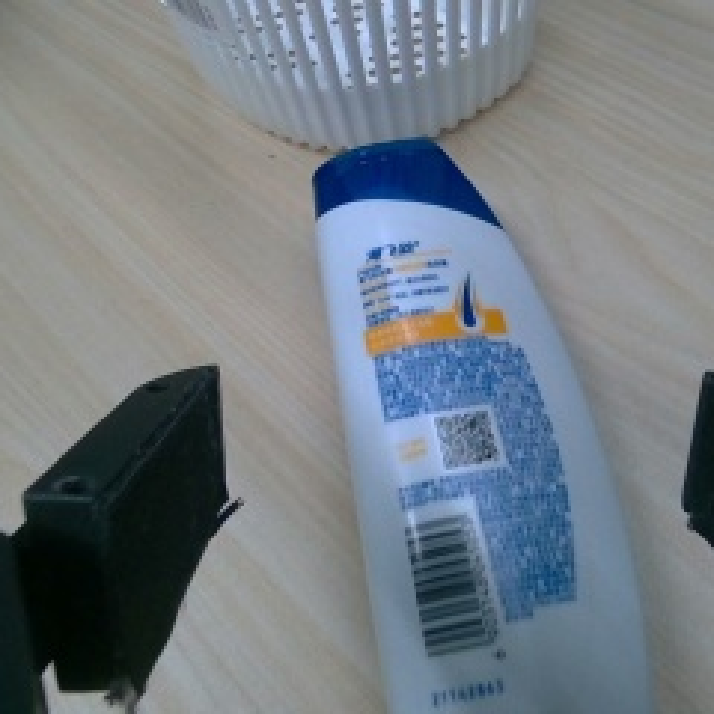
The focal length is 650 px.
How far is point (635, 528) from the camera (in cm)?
16.4
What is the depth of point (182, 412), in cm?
8.4
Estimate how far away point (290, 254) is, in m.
0.219
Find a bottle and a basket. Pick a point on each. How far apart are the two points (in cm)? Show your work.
Bottle: at (462, 417), depth ≈ 14.6 cm
Basket: at (358, 60), depth ≈ 19.4 cm
Offset in the image plane ≈ 10.6 cm
Depth offset = 19.4 − 14.6 = 4.8 cm
Straight-line distance = √(offset in the image plane² + depth offset²) = √(10.6² + 4.8²) = 11.6 cm
